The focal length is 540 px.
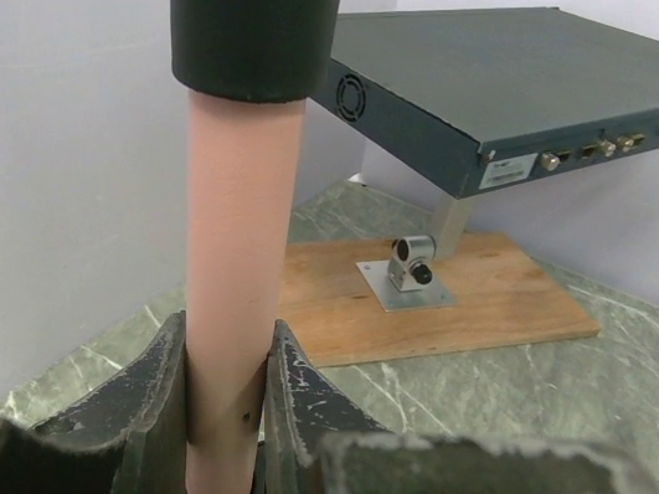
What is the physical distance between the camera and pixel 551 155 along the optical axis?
39.8cm

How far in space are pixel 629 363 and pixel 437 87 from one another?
1.521 ft

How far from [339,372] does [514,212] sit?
46.7cm

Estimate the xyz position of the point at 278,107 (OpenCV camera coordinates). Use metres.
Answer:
(-0.009, -0.023, 0.089)

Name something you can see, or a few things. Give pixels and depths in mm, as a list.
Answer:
- stand [241,238]: 100 mm
- dark teal rack box [526,82]: 464 mm
- small metal bracket [408,268]: 676 mm
- brown wooden board [466,313]: 690 mm

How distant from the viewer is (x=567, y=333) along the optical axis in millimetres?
697

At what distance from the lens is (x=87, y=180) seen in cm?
47.9

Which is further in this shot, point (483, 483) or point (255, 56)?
point (255, 56)

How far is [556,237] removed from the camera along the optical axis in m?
0.886

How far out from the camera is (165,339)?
11.6 cm

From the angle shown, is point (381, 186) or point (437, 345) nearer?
point (437, 345)

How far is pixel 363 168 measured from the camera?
1.010 m

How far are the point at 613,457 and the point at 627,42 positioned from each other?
72.3 centimetres

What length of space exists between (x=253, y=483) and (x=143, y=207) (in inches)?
18.05

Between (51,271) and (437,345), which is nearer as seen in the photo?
(51,271)

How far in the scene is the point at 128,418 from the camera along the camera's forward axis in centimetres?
7.5

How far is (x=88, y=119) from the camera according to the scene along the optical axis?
0.456 metres

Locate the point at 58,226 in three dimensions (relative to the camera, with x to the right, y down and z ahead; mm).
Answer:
(-251, -20, 470)
